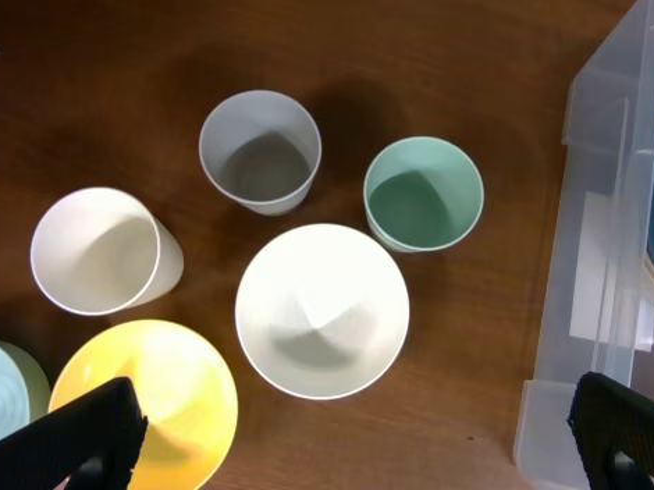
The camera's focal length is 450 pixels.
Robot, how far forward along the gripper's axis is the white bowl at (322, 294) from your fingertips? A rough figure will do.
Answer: Looks like 9 inches.
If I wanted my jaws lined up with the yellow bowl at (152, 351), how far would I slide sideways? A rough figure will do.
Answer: 6 inches left.
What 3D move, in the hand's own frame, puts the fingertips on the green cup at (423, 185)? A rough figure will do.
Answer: Move 2 inches right, 2 inches down and 11 inches forward.
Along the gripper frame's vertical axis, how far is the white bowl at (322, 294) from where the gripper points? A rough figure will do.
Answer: You'd move 5 inches down.
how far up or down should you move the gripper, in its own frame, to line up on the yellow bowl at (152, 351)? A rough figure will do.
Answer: Go 6 inches down.
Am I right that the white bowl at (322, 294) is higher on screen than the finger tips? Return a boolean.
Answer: True.
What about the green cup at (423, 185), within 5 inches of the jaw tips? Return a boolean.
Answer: False
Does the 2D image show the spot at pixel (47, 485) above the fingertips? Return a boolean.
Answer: False.
